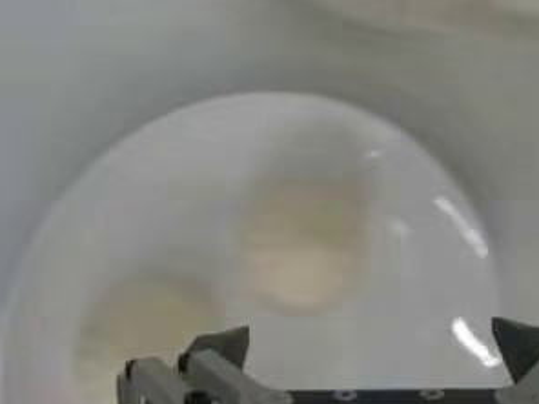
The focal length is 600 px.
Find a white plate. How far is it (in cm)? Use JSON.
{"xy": [137, 275], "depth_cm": 36.3}
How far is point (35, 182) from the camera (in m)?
0.348
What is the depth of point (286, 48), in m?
0.403
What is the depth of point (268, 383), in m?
0.396
